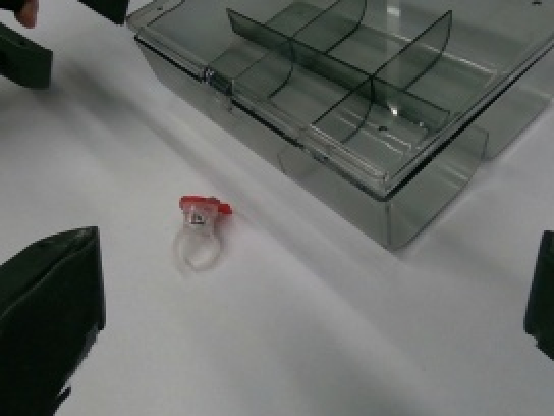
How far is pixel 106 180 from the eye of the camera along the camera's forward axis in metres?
0.251

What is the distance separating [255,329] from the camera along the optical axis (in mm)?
179

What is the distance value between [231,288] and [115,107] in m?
0.166

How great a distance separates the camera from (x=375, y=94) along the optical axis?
217 millimetres

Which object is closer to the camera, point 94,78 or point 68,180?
point 68,180

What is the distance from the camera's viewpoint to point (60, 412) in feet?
0.582

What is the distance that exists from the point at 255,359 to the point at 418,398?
0.060 m

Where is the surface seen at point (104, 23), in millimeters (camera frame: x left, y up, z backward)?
(142, 152, -361)

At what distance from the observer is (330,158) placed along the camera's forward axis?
160 mm

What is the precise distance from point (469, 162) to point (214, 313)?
12.1 centimetres

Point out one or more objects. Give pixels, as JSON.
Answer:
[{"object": "ring", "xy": [200, 225]}]

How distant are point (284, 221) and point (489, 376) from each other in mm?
102

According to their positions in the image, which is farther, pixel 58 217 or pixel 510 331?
pixel 58 217

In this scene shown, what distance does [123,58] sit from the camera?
32.2cm

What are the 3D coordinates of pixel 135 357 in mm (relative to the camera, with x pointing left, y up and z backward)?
(59, -63, -184)

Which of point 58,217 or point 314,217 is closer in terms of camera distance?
point 314,217

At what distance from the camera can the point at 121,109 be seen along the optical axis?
28.6 centimetres

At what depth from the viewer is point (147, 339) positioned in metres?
0.187
